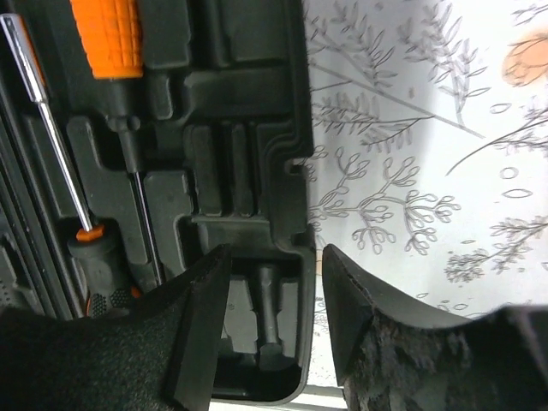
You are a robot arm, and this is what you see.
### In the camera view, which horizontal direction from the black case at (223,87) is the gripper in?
right

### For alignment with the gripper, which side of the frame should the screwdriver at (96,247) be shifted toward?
right

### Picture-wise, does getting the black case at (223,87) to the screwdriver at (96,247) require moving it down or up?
down

